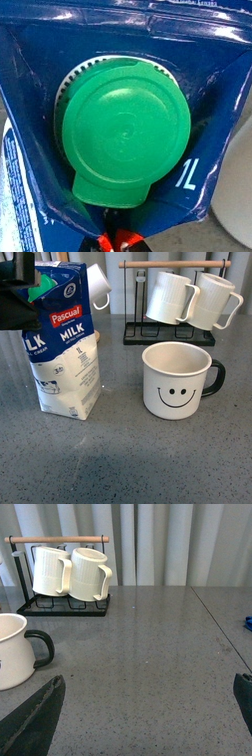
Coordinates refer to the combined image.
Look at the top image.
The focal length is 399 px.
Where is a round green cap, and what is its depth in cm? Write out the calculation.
Location: (122, 132)
Edges: (103, 60), (145, 198)
Span in pixels = √((145 - 103)² + (198 - 60)²) = 144 px
Real span ≈ 3.4 cm
Depth = focal length × real span / span in pixels = 399 × 3.4 / 144 = 9.4 cm
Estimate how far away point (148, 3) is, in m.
0.091
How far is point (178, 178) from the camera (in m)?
0.093
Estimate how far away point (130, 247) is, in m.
0.083
